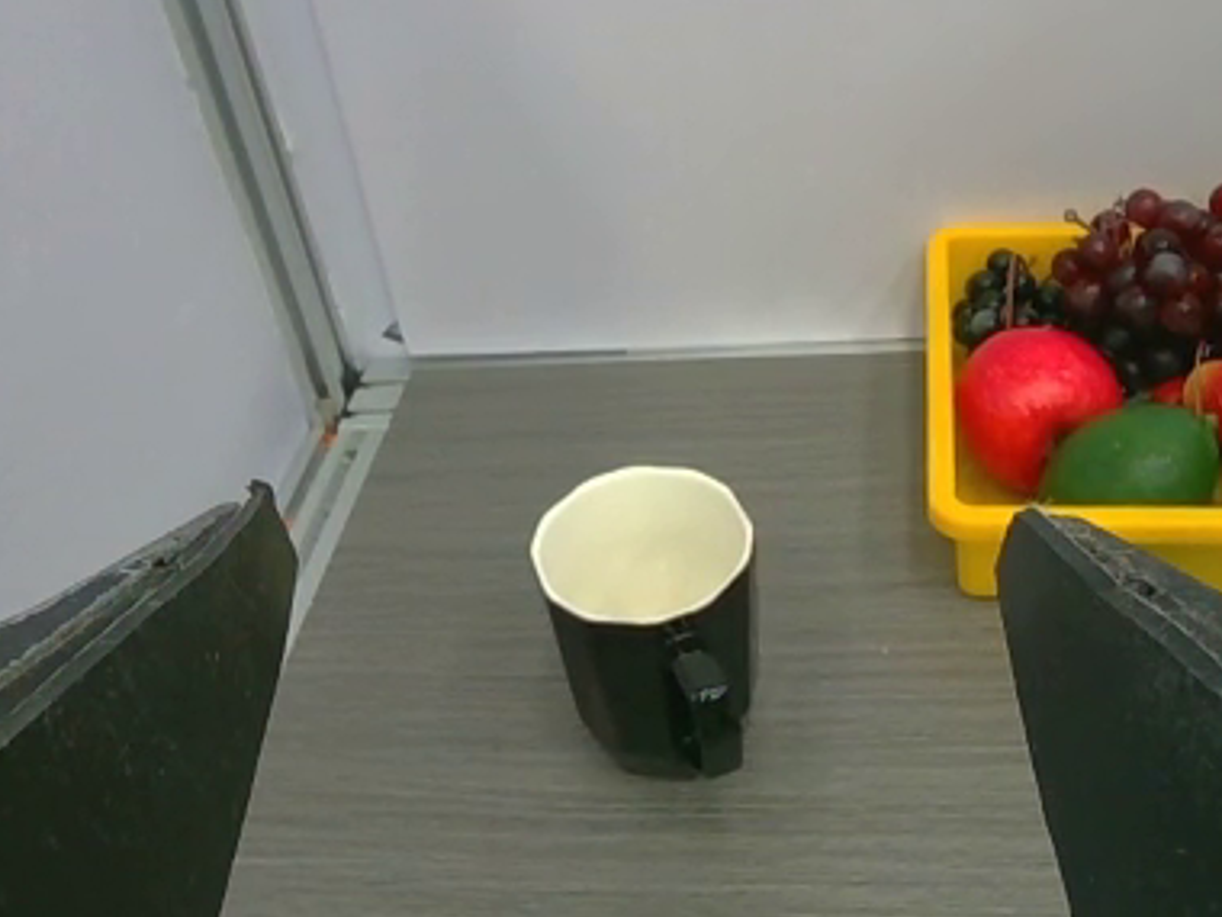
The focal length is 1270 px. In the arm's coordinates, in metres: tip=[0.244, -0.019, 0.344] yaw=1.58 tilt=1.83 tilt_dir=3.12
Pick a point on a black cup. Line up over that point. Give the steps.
Black cup: pixel (647, 558)
Where the gripper would land: below the picture
Error right in the picture: about -0.035 m
Error up in the picture: about 0.269 m
Picture right, in the arm's axes = (cos(yaw), sin(yaw)) = (cos(1.58), sin(1.58)) = (-0.009, 1.000)
Picture up, in the arm's axes = (-sin(yaw), cos(yaw)) = (-1.000, -0.009)
Move = error right * picture right + error up * picture up = -0.035 * (-0.009, 1.000) + 0.269 * (-1.000, -0.009) = (-0.269, -0.037) m
New position = tip + move = (0.244, -0.019) + (-0.269, -0.037) = (-0.025, -0.056) m
Length of the move = sqrt((-0.269)^2 + (-0.037)^2) = 0.272 m
Already lined up (within 0.02 m)? 0.272 >= 0.02, so no
